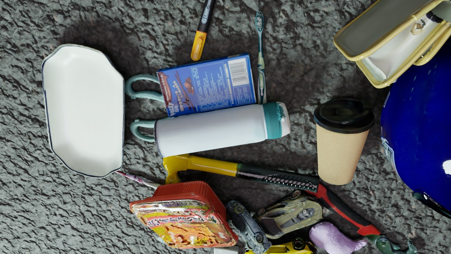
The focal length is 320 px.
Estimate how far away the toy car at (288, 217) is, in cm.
65.2
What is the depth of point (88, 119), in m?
0.598
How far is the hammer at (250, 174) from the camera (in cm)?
62.0
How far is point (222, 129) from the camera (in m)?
0.516
